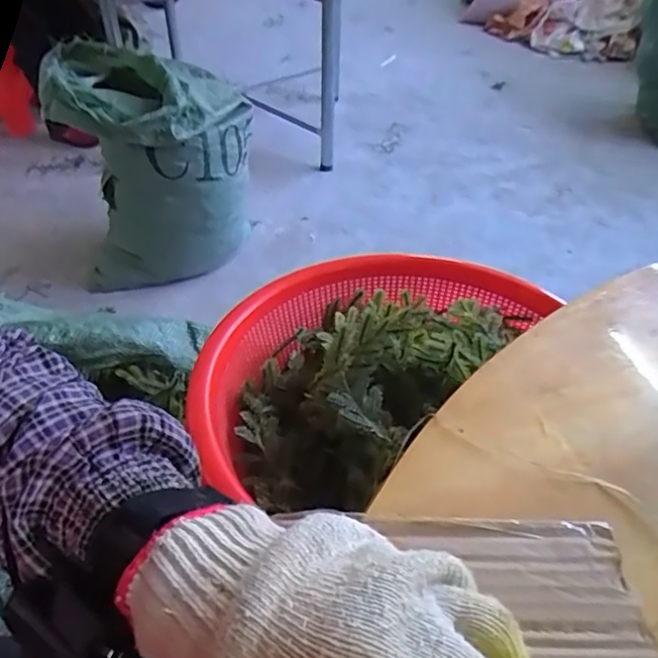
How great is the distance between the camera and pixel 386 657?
7.42 inches

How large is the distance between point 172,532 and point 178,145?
4.013 ft

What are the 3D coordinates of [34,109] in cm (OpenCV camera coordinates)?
(-108.5, -80.8, 217.8)

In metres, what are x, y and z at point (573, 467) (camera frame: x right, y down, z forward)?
(0.137, 0.077, 0.331)

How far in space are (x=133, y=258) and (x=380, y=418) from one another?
123.4 centimetres

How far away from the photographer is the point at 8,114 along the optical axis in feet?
7.164

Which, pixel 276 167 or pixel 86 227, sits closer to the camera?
pixel 86 227

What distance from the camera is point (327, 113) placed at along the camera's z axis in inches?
82.63

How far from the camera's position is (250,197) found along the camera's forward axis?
1.838m

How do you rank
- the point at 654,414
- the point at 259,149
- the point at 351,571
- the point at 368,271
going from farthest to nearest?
the point at 259,149 > the point at 368,271 > the point at 654,414 > the point at 351,571

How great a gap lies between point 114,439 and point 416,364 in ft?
1.114

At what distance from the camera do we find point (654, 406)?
0.373 meters

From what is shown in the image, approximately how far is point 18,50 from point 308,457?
6.781 feet

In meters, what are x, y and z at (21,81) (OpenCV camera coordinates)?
(-1.124, -0.903, 2.161)

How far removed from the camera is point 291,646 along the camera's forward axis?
0.194 metres

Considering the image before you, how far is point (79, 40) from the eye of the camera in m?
1.387

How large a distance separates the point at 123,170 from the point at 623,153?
1719mm

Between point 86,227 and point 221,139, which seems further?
point 86,227

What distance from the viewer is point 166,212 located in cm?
145.8

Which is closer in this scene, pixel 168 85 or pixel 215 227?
pixel 168 85

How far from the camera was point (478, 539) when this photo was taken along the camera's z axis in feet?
0.957

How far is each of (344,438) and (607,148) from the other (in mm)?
2037

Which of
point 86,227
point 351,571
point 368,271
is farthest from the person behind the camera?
point 86,227
